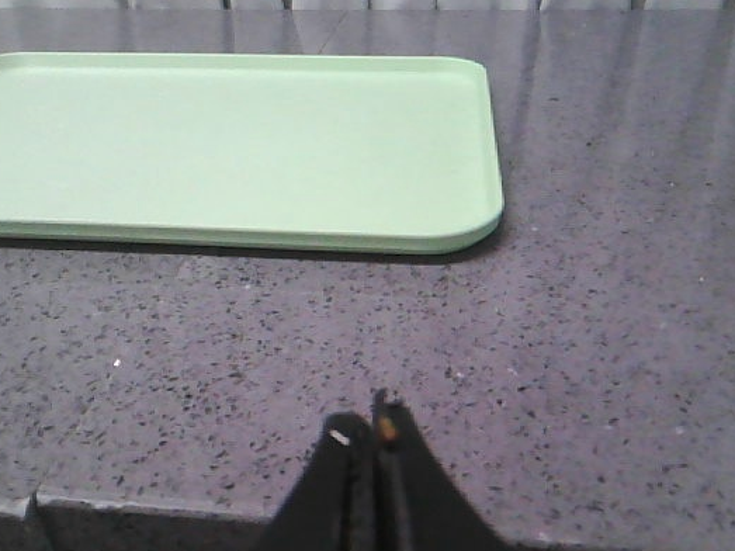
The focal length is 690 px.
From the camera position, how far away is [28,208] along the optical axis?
32.6 centimetres

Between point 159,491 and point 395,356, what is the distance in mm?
87

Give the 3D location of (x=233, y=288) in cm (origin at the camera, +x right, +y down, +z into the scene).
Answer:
(-5.3, 0.5, 27.2)

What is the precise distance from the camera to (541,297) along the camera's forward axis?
263mm

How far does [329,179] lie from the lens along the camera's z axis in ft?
1.154

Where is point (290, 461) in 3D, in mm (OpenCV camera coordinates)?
(-22, 53, 196)

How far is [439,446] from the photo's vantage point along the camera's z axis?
20.0 centimetres

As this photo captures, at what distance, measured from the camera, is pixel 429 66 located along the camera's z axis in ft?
1.639

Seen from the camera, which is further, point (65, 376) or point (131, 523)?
point (65, 376)

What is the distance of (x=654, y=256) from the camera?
0.942 feet

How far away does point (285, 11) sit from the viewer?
0.708 m

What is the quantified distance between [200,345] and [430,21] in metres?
0.509

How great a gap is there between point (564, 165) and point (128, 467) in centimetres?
26.8

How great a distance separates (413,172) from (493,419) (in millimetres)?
178

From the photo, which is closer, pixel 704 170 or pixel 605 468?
pixel 605 468

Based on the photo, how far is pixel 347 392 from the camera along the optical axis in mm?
220

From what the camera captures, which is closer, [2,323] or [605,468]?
[605,468]

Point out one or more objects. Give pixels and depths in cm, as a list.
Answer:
- green tray (193,144): 39.0 cm
